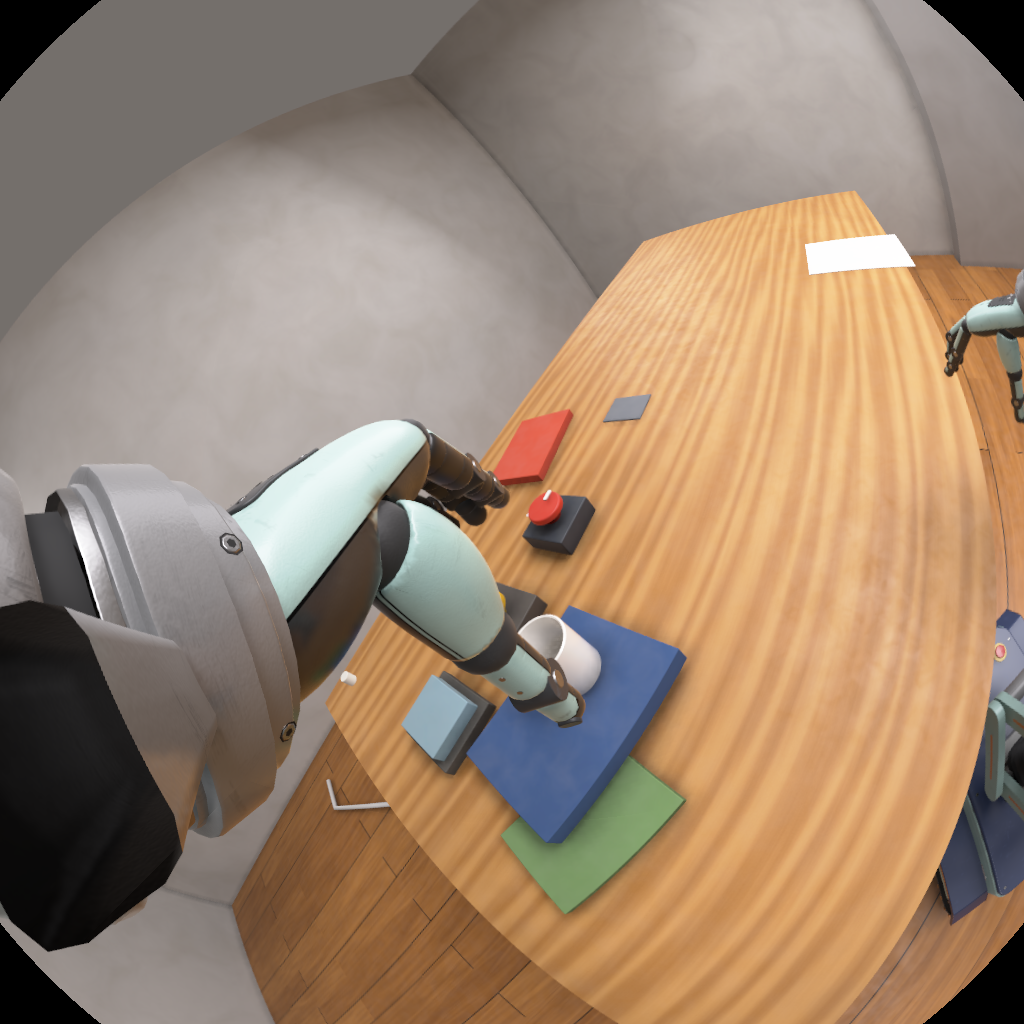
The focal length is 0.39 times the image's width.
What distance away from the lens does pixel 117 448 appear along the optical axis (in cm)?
122.6

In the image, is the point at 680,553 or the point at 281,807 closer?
the point at 680,553

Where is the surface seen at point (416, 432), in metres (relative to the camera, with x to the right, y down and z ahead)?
(-0.031, -0.026, 0.124)

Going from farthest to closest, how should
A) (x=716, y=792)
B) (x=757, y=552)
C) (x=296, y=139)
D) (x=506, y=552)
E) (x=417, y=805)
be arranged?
(x=296, y=139) > (x=506, y=552) > (x=417, y=805) > (x=757, y=552) > (x=716, y=792)

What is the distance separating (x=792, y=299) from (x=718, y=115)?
216.3 centimetres

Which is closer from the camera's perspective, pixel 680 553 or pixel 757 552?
pixel 757 552

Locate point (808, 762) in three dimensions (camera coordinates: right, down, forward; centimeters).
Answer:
(33.5, 28.3, 29.4)

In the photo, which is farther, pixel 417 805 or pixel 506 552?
pixel 506 552

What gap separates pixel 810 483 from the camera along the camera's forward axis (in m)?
0.50

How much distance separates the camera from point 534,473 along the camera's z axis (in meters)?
0.95

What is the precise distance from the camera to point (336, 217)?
1791 millimetres

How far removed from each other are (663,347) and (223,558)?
116.2 cm

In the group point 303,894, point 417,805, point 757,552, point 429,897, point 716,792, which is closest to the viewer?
point 716,792

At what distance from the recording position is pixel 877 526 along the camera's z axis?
1.270ft

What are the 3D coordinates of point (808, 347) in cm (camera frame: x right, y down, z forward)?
(65.3, -36.2, 64.8)

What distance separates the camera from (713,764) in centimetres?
36.8

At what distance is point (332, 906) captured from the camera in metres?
1.13

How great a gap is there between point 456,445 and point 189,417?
1632 mm

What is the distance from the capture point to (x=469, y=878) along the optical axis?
421 millimetres

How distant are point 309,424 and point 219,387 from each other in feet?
1.81

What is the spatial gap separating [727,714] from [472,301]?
277.1 centimetres

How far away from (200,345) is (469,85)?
2.86 meters

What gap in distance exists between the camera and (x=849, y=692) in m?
0.31
